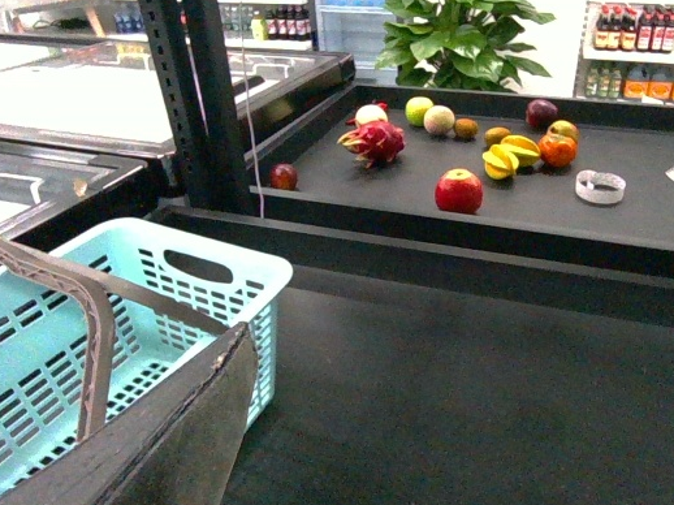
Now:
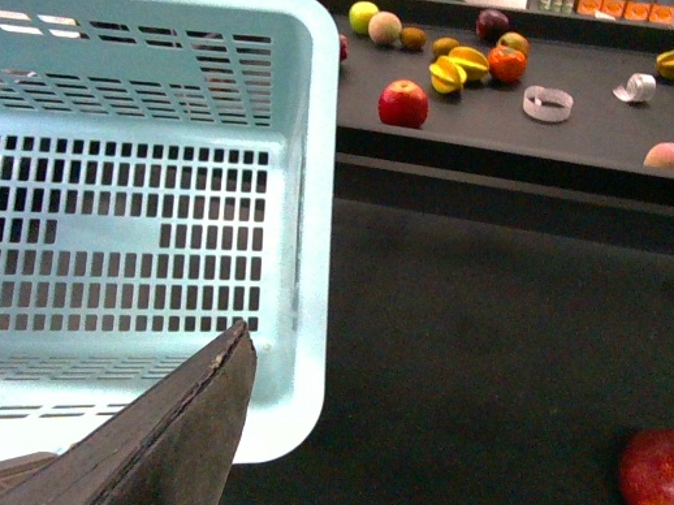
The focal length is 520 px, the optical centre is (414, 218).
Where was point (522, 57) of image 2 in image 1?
[572, 143]
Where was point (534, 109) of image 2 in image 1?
[586, 193]
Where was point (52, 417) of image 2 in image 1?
hidden
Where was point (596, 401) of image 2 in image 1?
[670, 495]
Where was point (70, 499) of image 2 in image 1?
on the gripper
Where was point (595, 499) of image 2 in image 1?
out of view
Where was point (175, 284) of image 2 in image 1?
hidden
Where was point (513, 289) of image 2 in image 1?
[574, 373]
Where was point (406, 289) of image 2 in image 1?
[466, 373]
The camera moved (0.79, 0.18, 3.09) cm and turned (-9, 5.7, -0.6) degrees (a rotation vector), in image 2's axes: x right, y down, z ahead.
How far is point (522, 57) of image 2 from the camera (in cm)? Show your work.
Same point in image 1: (572, 143)
Lens distortion: small
With the camera's turn undone = (572, 143) rotated by (9, -5.7, 0.6) degrees = (523, 61)
Disparity in y = 61 − 57 = 4 px, too small to triangulate
Depth ≈ 113.1 cm
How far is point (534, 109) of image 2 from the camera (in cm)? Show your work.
Same point in image 1: (586, 193)
Lens distortion: small
With the camera's turn undone = (586, 193) rotated by (9, -5.7, 0.6) degrees = (534, 113)
Disparity in y = 113 − 109 = 4 px, too small to triangulate
Depth ≈ 103.5 cm
